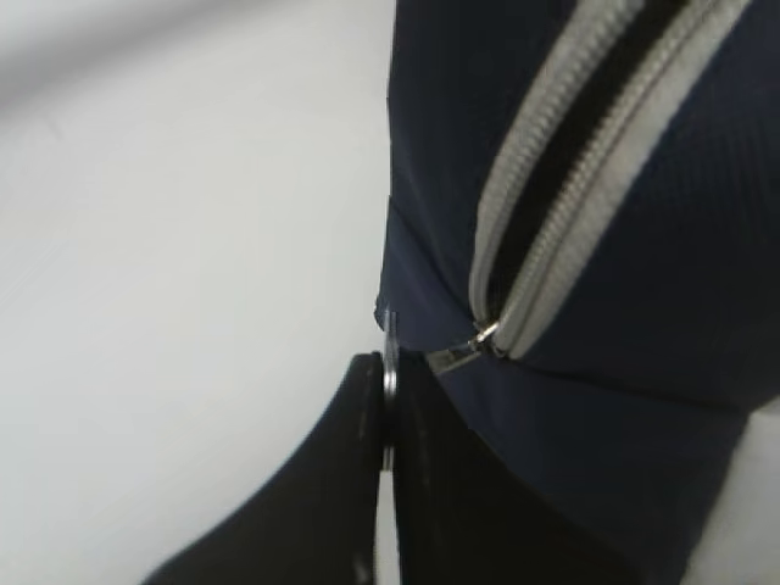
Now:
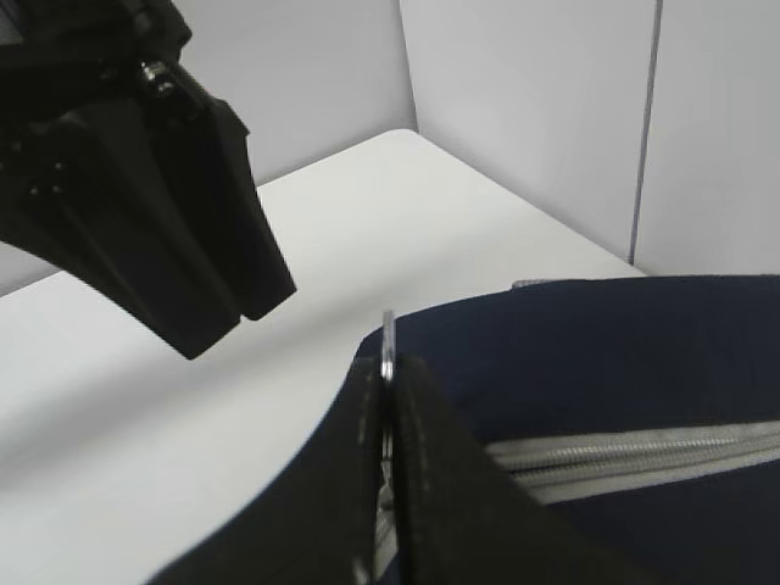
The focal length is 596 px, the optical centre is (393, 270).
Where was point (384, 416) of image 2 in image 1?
on the gripper
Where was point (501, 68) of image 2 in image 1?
out of view
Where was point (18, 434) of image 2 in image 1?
out of view
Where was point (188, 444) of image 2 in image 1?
[114, 139]
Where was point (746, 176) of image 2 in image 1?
out of view
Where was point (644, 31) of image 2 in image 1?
out of view
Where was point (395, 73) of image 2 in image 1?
out of view
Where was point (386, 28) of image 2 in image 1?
out of view
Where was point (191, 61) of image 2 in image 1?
out of view
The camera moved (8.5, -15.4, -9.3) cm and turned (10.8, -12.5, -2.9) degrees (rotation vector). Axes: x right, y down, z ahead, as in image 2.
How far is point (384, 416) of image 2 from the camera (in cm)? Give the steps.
In image 1: it moves with the camera, so can't triangulate
Depth ~ 9.7 cm
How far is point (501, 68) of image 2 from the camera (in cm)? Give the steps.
In image 1: out of view, so can't triangulate
Depth ~ 61.9 cm
